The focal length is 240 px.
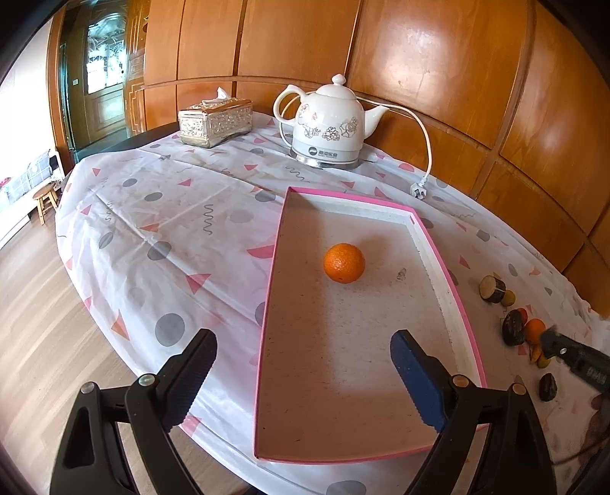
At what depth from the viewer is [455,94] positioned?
0.319 metres

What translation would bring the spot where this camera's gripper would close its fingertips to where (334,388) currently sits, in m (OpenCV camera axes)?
(0.025, 0.059, 0.030)

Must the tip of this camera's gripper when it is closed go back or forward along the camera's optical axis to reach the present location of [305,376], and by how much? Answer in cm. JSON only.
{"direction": "forward", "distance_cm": 3.4}

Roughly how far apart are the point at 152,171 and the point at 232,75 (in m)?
0.478

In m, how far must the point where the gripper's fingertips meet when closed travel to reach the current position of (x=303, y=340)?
0.061

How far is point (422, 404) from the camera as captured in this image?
6.9 cm

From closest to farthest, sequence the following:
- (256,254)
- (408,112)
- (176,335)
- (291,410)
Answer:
(291,410), (176,335), (256,254), (408,112)

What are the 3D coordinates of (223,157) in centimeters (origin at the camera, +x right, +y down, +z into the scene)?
(-16.3, -22.2, 42.5)

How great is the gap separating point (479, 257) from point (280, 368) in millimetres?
371

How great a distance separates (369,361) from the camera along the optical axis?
0.179 m

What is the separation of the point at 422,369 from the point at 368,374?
0.353 feet

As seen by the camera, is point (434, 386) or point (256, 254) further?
point (256, 254)

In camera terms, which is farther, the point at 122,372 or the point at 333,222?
the point at 333,222

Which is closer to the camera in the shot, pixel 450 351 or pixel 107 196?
pixel 450 351

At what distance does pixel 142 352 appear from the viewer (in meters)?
0.167

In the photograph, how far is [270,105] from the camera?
1.902ft

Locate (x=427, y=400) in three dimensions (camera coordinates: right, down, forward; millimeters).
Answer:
(45, 49, 66)

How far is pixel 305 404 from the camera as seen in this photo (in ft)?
0.489

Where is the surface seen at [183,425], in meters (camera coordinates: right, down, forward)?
(-0.095, 0.127, 0.136)

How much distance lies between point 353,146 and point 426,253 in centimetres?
27.1

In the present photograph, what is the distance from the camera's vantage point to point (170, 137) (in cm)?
52.5

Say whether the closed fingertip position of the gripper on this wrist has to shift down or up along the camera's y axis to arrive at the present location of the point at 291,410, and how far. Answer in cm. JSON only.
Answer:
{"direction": "down", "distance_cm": 6.9}

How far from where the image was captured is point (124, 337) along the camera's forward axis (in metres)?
0.177

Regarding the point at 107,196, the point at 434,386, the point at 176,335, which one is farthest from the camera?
the point at 107,196

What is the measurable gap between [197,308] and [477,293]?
0.347m

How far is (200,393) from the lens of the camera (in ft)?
0.488

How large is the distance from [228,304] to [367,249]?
0.172m
